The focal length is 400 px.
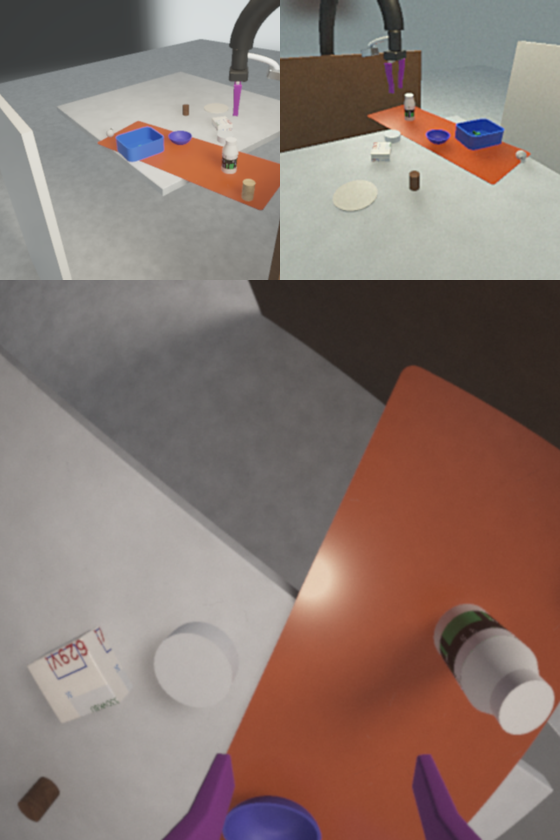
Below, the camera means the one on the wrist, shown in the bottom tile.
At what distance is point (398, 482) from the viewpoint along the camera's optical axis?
0.241 meters

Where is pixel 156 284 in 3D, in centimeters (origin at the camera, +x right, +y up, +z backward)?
(-39.9, 84.8, -101.0)

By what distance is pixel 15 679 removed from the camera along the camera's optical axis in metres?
0.310

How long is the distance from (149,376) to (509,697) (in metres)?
1.200

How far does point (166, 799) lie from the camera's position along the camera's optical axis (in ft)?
1.029

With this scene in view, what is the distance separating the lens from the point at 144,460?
43.92 inches

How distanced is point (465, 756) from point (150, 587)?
275 millimetres

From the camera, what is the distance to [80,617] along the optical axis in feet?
0.942

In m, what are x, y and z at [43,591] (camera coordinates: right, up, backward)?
(-0.191, -0.024, -0.287)

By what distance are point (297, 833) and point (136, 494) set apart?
0.303 metres

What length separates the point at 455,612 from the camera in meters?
0.242

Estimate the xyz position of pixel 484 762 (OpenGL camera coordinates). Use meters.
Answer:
(0.164, -0.166, -0.271)

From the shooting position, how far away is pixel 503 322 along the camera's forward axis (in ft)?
1.125

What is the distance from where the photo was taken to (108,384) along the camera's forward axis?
42.70 inches

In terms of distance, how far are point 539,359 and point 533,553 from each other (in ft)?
0.896

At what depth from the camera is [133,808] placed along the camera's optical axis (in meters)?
0.323
